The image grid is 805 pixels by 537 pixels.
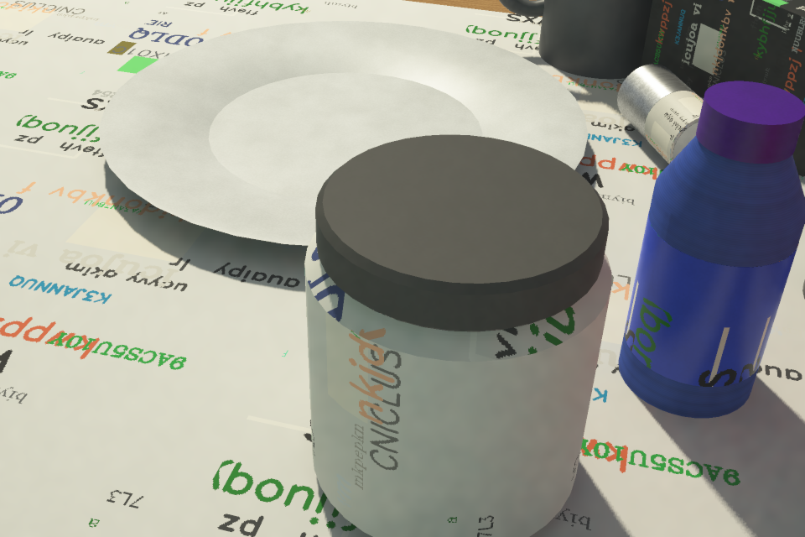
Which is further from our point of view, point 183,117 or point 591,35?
point 591,35

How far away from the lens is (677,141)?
464 millimetres

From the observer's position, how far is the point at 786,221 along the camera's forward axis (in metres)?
0.299

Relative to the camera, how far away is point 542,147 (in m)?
0.474

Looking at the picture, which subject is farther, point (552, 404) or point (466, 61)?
point (466, 61)

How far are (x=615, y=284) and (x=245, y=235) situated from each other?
0.155 m

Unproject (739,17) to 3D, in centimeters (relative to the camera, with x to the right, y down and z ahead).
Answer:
(16.8, -12.6, 48.5)

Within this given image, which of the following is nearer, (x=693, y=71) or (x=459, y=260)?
(x=459, y=260)

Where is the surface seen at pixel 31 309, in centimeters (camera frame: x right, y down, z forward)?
(-14.6, 1.6, 38.1)

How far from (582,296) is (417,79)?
0.324m

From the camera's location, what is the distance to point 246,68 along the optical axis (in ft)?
1.793

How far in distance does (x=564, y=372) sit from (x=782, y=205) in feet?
0.319

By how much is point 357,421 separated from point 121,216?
8.49 inches

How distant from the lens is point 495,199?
264 millimetres

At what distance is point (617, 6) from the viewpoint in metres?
0.543

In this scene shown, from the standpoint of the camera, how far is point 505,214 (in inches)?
10.15

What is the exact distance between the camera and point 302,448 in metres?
0.325
